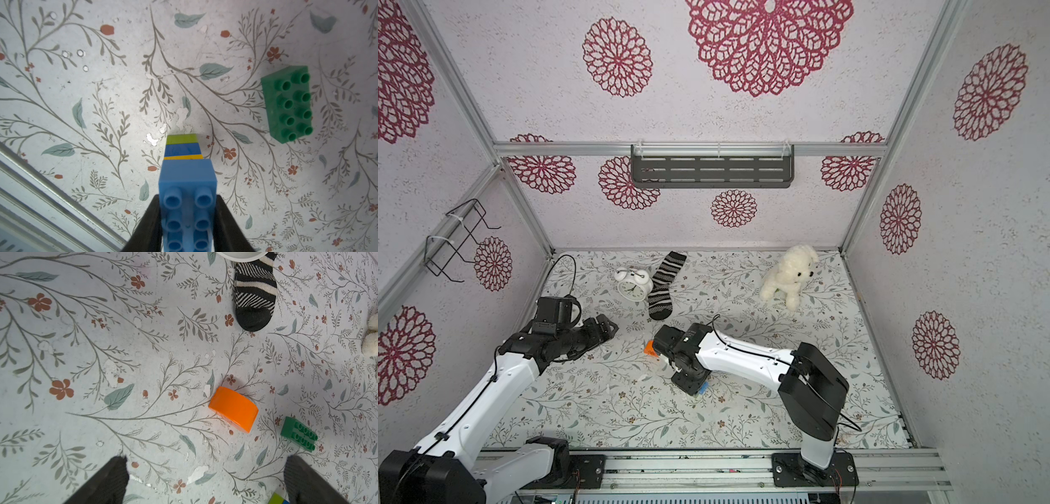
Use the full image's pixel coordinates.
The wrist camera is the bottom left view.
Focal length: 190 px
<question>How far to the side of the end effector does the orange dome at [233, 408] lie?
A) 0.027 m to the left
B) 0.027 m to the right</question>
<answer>B) 0.027 m to the right</answer>
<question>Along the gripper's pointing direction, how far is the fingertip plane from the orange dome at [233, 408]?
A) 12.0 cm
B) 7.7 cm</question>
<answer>A) 12.0 cm</answer>
